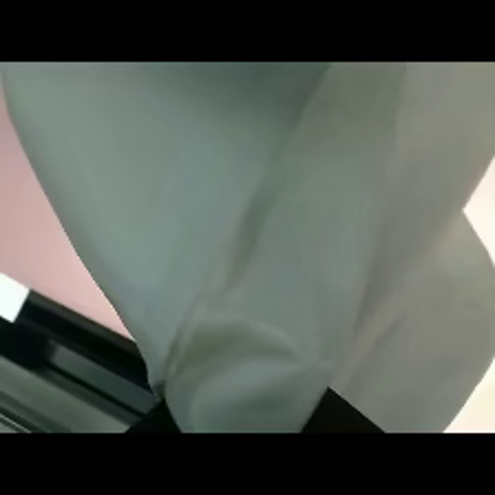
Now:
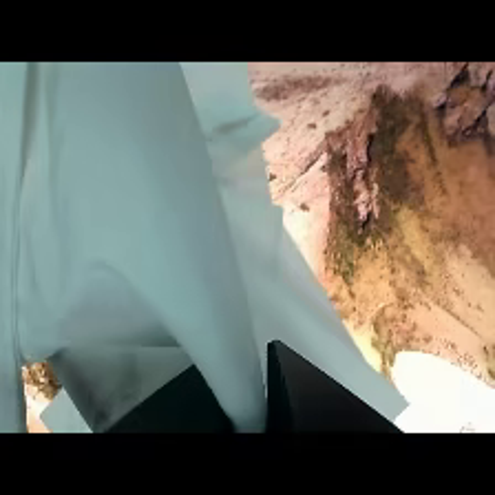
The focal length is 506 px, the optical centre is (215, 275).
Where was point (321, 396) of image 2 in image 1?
on the gripper
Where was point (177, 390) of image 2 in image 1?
on the gripper
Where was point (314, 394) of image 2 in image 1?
on the gripper
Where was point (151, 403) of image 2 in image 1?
on the gripper
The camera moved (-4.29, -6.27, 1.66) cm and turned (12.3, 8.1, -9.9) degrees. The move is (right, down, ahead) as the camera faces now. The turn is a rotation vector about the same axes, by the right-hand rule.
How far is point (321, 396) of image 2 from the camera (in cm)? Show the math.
Same point in image 1: it moves with the camera, so can't triangulate
Estimated depth ≈ 11.9 cm
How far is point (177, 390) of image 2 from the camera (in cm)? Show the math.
Same point in image 1: it moves with the camera, so can't triangulate
Estimated depth ≈ 12.2 cm
